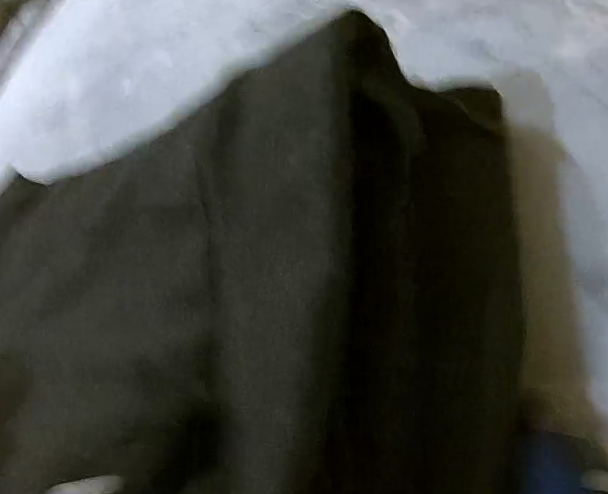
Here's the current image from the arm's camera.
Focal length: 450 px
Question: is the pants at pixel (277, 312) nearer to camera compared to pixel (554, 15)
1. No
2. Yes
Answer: 2.

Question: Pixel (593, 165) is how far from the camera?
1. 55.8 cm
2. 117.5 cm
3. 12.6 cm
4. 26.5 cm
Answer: 3.

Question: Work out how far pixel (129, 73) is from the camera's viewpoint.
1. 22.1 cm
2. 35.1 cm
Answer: 2.

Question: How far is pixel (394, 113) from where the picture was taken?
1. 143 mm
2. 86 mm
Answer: 1.

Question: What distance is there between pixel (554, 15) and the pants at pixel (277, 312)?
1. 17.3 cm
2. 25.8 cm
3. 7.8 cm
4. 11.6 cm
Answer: 1.

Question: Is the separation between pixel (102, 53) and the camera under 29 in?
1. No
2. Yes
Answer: 2.

